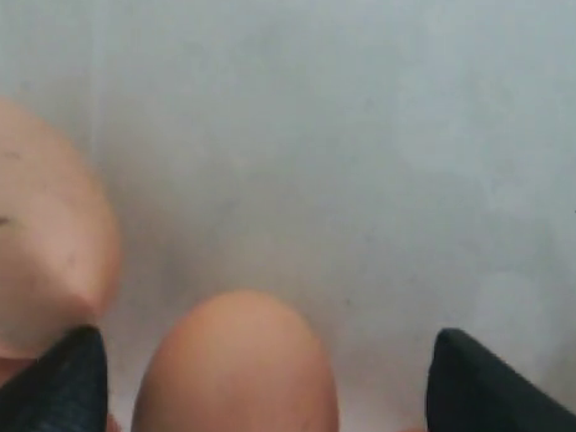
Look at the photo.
Query: Depth to the brown egg at (235, 426), please. Roughly is fine. Reply in plain English.
Result: The distance from the camera to the brown egg at (235, 426) is 11 centimeters.
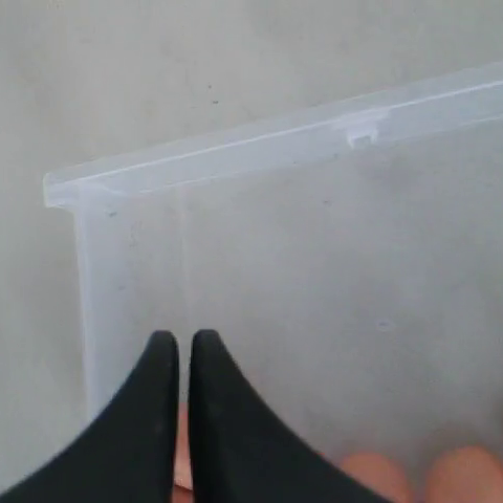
Query: Depth to the brown egg at (466, 476), please. Roughly is fine. Reply in plain English.
Result: The distance from the camera to the brown egg at (466, 476) is 25 centimeters.
